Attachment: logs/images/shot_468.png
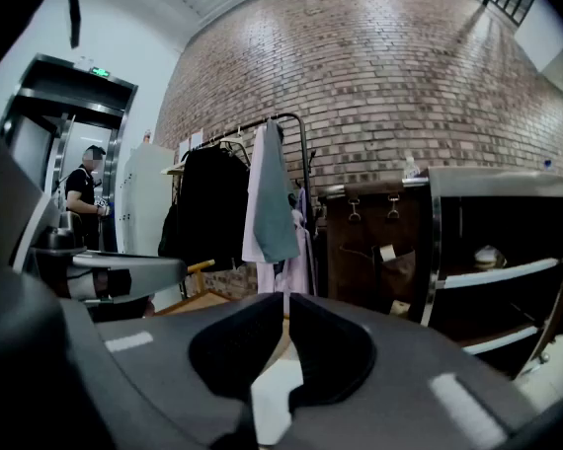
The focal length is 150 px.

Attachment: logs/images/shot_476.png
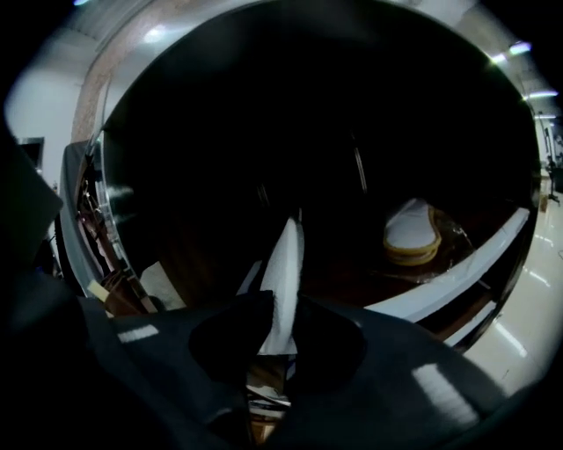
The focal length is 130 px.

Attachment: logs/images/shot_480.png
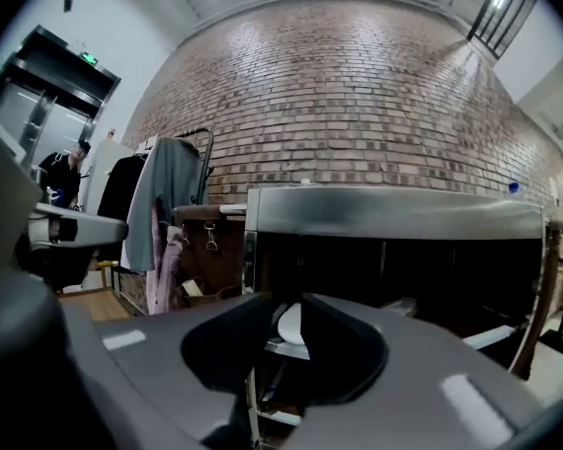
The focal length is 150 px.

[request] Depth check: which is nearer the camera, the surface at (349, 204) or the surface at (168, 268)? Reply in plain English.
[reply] The nearer one is the surface at (349, 204).
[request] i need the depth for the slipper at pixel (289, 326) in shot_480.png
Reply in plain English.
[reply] Maybe 308 millimeters.
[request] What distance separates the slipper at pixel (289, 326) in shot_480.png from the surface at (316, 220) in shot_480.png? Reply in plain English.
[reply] Estimated: 258 millimeters.
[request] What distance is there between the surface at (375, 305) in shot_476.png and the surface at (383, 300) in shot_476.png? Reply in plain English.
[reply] I get 13 millimeters.
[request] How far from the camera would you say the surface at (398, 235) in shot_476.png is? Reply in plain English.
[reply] The surface at (398, 235) in shot_476.png sits about 153 millimeters away.
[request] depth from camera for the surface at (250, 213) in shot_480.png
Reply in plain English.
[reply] 261 millimeters, roughly.
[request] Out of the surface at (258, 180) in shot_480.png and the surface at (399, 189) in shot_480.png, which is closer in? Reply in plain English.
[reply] I'd say the surface at (399, 189) in shot_480.png.
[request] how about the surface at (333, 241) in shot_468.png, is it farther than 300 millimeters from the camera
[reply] Yes
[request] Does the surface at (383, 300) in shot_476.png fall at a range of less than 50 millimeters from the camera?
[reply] No
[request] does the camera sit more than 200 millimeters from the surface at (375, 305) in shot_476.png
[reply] No
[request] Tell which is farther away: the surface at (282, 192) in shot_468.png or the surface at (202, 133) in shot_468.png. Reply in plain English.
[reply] The surface at (202, 133) in shot_468.png is farther.
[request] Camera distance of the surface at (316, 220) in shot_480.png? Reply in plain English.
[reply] Maybe 219 millimeters.
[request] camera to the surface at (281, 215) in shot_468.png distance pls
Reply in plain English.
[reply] I'd say 450 millimeters.
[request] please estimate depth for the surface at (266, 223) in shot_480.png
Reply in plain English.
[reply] It's roughly 249 millimeters from the lens.
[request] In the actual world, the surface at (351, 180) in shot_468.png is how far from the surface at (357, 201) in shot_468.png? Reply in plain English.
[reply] Close to 463 millimeters.
